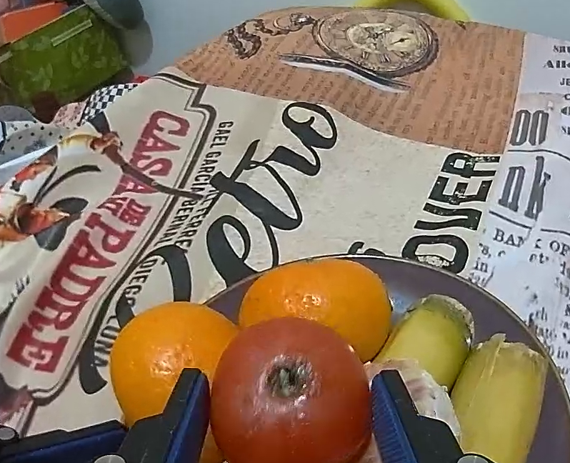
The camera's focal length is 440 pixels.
depth from camera for point (72, 300)
Report lengths in cm. Roughly is fine. Leave out the unit.
26
depth from camera for point (563, 321)
Report lengths in cm. Roughly is fine. Leave out the unit.
20
depth from camera for point (75, 266)
Report lengths in cm. Roughly is fine. Leave out the unit.
27
depth from camera for point (31, 52)
Report lengths in cm. Roughly is fine. Leave out the unit.
112
depth from camera for point (213, 68)
Report lengths in cm. Roughly is fine. Leave out the unit.
42
depth from camera for point (95, 0)
Report lengths in cm. Roughly is fine. Leave out the unit.
124
